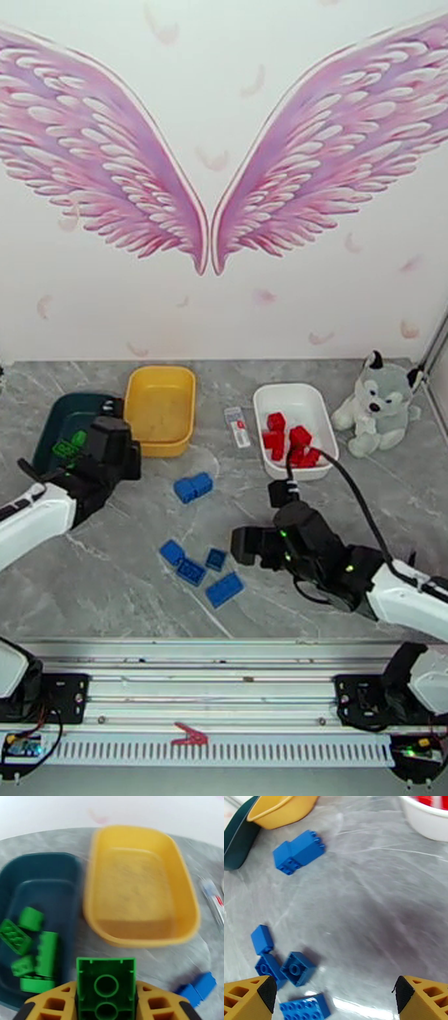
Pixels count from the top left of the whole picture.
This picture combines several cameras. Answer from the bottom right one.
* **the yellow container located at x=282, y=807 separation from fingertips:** 27.2 centimetres.
